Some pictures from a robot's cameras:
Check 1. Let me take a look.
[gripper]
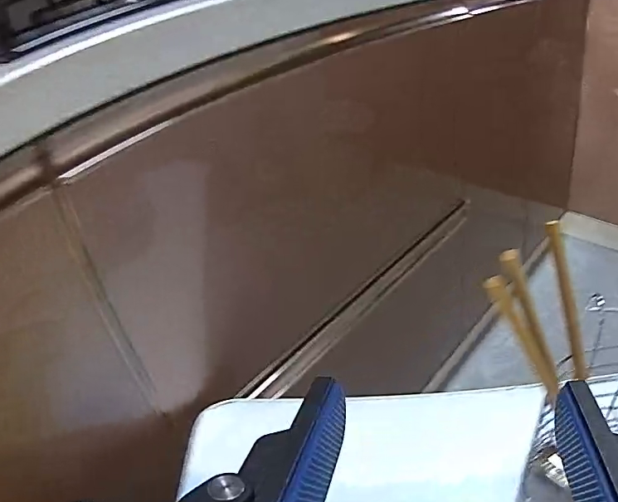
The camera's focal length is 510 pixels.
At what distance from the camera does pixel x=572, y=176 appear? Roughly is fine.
123 cm.
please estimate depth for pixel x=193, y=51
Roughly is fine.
36 cm.
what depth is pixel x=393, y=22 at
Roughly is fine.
52 cm.
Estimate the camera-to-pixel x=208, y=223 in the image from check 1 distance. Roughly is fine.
44 cm.
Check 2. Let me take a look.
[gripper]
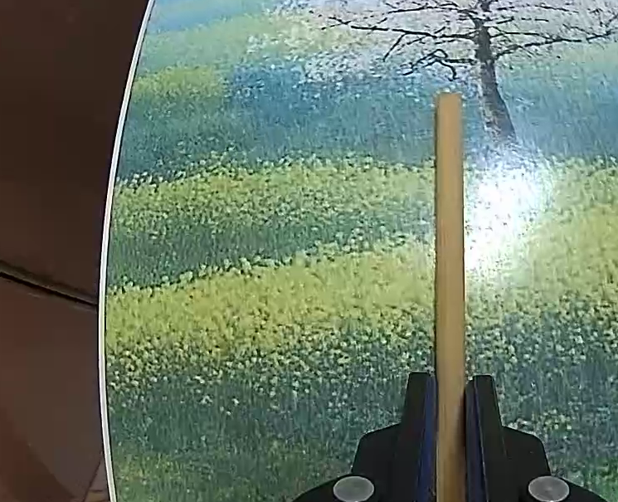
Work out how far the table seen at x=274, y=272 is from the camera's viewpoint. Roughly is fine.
14 cm.
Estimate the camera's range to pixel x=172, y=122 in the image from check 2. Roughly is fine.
17 cm.
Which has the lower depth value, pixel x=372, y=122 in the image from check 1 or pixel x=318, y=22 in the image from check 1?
Pixel x=318, y=22 in the image from check 1.
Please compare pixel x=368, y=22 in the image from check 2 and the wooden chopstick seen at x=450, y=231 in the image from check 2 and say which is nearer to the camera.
The wooden chopstick seen at x=450, y=231 in the image from check 2.
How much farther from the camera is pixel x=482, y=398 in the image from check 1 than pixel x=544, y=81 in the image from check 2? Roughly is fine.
30 cm.
